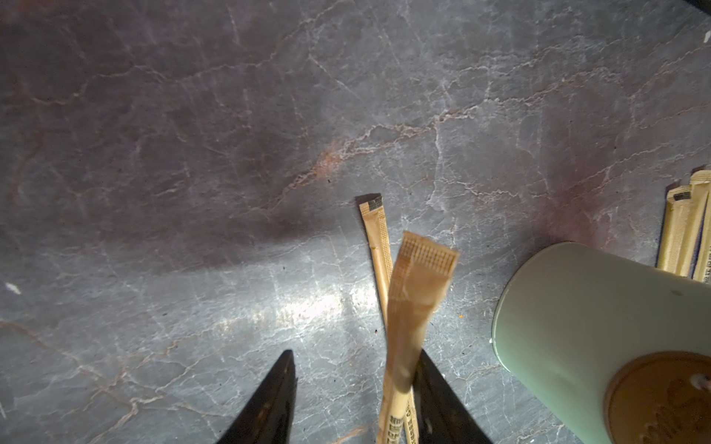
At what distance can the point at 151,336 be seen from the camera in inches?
4.83

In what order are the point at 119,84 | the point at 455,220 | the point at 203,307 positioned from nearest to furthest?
the point at 119,84, the point at 203,307, the point at 455,220

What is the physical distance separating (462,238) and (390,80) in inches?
3.80

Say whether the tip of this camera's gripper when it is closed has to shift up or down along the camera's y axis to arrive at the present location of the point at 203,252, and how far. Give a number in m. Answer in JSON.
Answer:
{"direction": "up", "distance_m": 0.036}

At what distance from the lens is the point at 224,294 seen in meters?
0.13

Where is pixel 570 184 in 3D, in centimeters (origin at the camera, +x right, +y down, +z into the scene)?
(14.7, -2.3, 16.8)

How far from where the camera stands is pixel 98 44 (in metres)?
0.09

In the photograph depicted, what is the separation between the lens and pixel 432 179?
0.464ft

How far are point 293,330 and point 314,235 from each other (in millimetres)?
53

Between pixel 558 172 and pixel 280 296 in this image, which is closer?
pixel 280 296

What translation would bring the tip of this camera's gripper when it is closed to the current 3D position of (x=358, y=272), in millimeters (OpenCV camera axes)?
(3, -22, 48)

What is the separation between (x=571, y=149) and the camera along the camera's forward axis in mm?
161

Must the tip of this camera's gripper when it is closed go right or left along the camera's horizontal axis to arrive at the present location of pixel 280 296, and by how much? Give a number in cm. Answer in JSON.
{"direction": "left", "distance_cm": 3.9}

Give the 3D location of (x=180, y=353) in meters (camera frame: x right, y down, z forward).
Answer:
(-0.089, 0.064, 0.128)

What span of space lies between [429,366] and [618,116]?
0.20 meters

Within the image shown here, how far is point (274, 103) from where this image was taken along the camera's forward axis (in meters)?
0.11

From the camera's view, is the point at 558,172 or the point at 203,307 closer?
the point at 203,307

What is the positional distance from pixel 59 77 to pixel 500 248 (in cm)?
23.1

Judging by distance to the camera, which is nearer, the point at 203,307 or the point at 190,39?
the point at 190,39

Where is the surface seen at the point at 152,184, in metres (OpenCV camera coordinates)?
(-0.087, -0.015, 0.109)

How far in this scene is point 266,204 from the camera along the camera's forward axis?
0.12m

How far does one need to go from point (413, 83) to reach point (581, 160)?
0.13 meters

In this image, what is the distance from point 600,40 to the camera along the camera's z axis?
0.486 feet

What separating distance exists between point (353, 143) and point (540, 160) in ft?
0.40

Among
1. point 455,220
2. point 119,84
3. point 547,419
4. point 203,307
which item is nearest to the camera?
point 119,84

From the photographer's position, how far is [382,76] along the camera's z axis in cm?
12.2

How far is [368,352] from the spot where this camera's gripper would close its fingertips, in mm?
68
